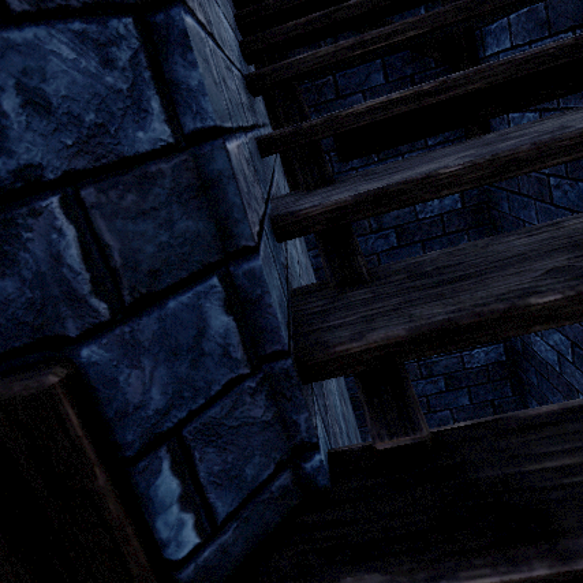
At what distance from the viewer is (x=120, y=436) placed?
22.9 inches

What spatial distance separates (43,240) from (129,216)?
4.4 inches

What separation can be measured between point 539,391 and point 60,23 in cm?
423

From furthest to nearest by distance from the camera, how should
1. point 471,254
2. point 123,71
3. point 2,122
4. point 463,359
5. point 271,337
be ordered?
point 463,359
point 471,254
point 271,337
point 123,71
point 2,122

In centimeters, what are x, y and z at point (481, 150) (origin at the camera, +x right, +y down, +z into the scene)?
(45, -34, 107)

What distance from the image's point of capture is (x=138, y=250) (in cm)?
57

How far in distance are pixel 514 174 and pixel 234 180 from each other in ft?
2.27

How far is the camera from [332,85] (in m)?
3.29

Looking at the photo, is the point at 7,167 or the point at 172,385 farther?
the point at 172,385

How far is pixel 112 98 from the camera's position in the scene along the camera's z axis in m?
0.53

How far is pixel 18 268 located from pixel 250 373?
0.38 m

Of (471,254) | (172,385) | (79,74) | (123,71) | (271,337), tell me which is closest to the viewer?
(79,74)

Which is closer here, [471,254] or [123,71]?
[123,71]

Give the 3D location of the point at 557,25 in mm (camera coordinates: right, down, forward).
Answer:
(1297, -1314, 2159)

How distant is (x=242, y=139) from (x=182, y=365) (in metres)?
0.50

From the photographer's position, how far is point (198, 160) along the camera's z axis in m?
0.63

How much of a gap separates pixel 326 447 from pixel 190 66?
77 centimetres

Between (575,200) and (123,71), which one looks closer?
(123,71)

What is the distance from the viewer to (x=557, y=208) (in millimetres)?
2709

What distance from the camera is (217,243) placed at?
26.0 inches

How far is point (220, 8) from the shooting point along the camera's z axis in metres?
1.27

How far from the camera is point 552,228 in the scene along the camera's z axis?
101cm

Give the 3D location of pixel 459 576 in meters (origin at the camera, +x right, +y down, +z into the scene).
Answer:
(0.22, 0.39, 0.67)
